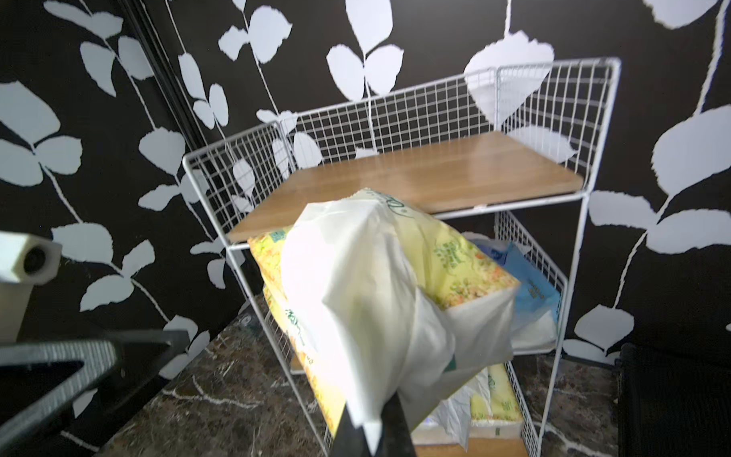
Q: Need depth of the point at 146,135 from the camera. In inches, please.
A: Close to 25.4 in.
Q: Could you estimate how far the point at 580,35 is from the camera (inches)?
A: Its depth is about 12.5 in.
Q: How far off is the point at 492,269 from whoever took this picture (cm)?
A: That's 11.5 cm.
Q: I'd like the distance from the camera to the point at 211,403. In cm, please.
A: Looks like 58.9 cm.
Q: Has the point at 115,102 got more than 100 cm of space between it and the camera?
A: no
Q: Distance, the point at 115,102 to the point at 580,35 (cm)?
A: The distance is about 84.2 cm.
